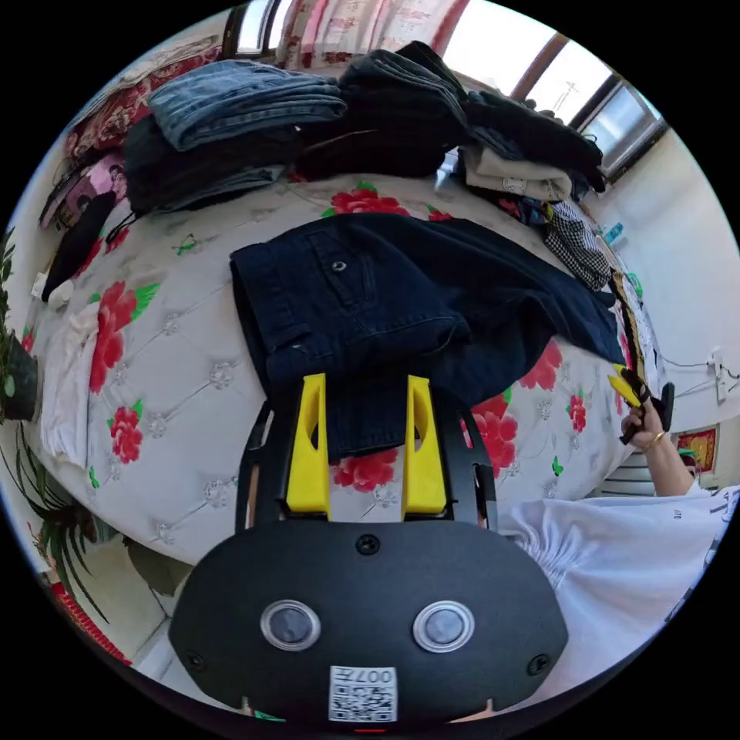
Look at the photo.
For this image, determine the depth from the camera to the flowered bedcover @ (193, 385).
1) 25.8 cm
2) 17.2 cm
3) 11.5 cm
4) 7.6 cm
1
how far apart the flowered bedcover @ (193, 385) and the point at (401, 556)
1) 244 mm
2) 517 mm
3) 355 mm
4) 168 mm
3
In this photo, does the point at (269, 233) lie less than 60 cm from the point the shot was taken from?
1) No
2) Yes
2
